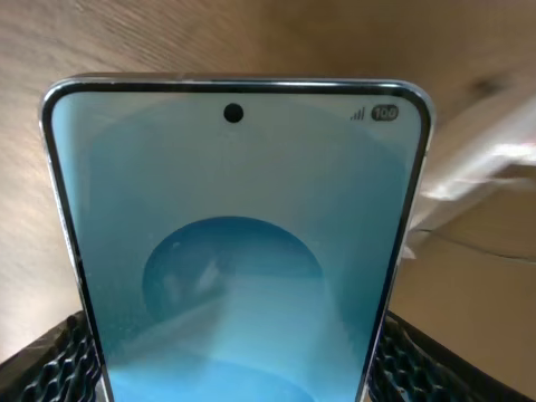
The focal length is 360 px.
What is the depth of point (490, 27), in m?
0.239
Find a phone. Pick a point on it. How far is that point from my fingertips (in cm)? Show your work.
Where the fingertips would meet: pixel (233, 329), depth ~ 9.5 cm
Phone: pixel (237, 180), depth ~ 6.7 cm
Ahead = object depth - fingertip depth = 6.7 - 9.5 = -2.8 cm
Right of the fingertips ~ 0.1 cm
Down from the fingertips ~ -3.8 cm
Distance = sqrt(ahead**2 + right**2 + down**2) = sqrt((-2.8)**2 + 0.1**2 + (-3.8)**2) = 4.7 cm
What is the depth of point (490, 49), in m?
0.265
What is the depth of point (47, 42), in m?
0.121
